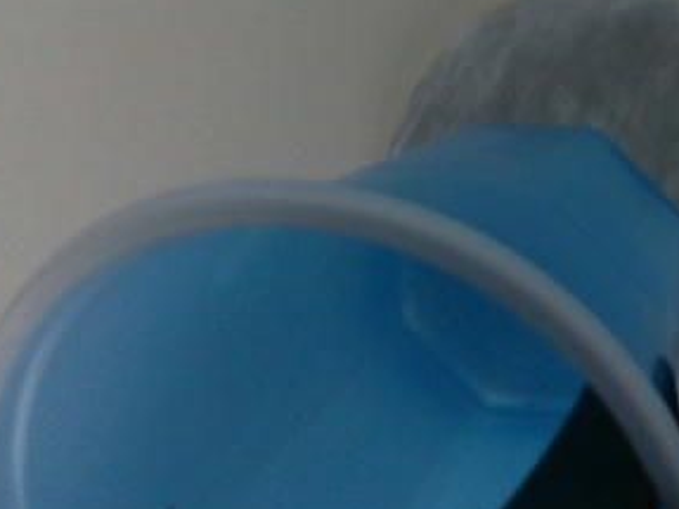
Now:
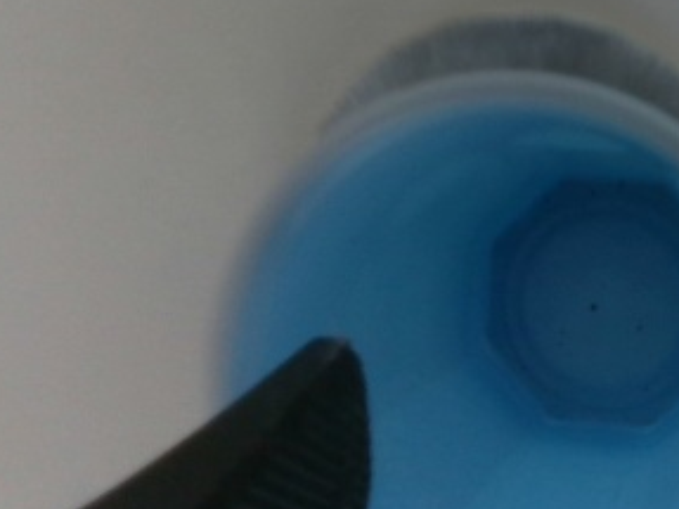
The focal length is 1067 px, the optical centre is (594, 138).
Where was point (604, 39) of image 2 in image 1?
[674, 7]
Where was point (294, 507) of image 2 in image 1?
on the gripper
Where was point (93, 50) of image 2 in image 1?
[209, 21]
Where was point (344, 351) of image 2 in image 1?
on the gripper
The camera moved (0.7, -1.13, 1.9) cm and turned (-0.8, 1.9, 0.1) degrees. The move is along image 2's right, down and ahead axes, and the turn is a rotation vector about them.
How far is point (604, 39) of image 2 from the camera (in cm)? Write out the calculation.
In image 1: (674, 7)
Lens distortion: small
With the camera's turn undone = (674, 7) rotated by (0.8, -1.9, -0.1) degrees = (638, -8)
Shift in y = -8 - 39 = -47 px
Pixels from centre = -8 - 138 = -146 px
Depth = (focal length * move down - pixels from centre * move ahead) / shift = (1067 * (-1.13) - (-146) * 1.9) / (-47) = (-1205.71 - (-277.4)) / (-47) = -928.31 / (-47) = 19.8 cm
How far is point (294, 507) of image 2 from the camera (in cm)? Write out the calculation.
In image 1: it moves with the camera, so can't triangulate
Estimated depth ≈ 9.7 cm
